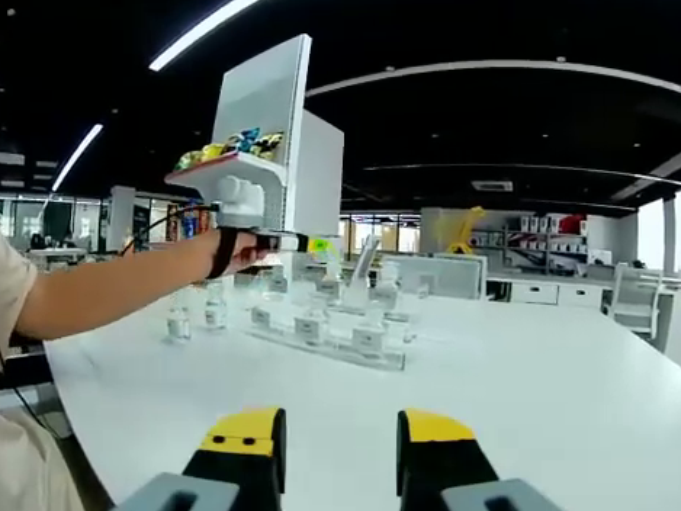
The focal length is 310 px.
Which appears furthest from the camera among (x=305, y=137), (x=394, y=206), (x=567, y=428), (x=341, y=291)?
(x=394, y=206)

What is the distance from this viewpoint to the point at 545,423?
0.815 ft

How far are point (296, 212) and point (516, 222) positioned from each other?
3.855m

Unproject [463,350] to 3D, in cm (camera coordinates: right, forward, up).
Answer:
(23.3, 52.8, -17.9)

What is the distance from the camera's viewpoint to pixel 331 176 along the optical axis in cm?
380.6

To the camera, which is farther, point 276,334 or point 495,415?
point 276,334

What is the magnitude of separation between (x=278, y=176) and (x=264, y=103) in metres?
0.496

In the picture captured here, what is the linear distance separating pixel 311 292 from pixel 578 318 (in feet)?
2.788

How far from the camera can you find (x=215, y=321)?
22.45 inches

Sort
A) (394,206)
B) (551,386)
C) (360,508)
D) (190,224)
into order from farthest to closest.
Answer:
1. (394,206)
2. (190,224)
3. (551,386)
4. (360,508)

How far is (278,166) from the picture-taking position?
1.328 m

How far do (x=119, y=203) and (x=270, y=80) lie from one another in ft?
20.209

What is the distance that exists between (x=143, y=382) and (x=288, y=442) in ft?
0.703

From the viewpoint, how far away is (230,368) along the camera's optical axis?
0.405 meters

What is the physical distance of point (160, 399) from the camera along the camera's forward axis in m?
0.277

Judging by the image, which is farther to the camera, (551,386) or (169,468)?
(551,386)

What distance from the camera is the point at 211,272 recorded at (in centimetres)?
42.9

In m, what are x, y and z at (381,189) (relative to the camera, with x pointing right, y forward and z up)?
(0.688, 5.115, 1.124)

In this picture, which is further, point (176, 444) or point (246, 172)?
point (246, 172)

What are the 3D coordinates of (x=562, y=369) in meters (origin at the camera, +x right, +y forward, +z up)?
(0.375, 0.393, -0.190)

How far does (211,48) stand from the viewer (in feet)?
7.758

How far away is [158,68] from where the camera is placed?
6.977 feet

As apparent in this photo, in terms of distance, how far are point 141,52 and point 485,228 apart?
566.0 centimetres
